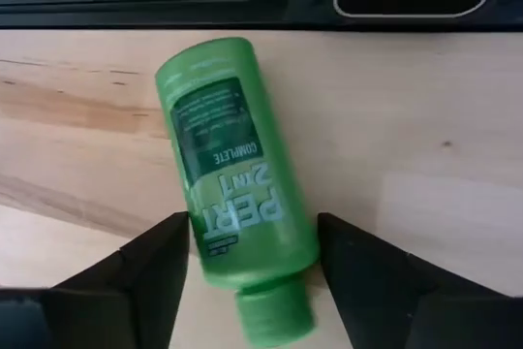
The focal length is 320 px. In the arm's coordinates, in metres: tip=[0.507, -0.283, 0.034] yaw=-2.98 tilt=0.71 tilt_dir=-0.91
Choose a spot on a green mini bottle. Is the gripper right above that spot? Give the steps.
Green mini bottle: at (232, 166)
Going straight down, the gripper lands at: (258, 231)
Offset right in the image ≈ 0.002 m
Offset up in the image ≈ 0.016 m
Image right, in the arm's axes = (cos(yaw), sin(yaw)) = (cos(-2.98), sin(-2.98)) = (-0.987, -0.161)
Image up, in the arm's axes = (-sin(yaw), cos(yaw)) = (0.161, -0.987)
Move = offset right × image right + offset up × image up = 0.002 × (-0.987, -0.161) + 0.016 × (0.161, -0.987) = (0.001, -0.016) m
New position = tip + move = (0.507, -0.283) + (0.001, -0.016) = (0.508, -0.299) m
Distance to move = √(0.001² + (-0.016)²) = 0.016 m
Lined up (within 0.02 m)? 0.016 < 0.02, so yes
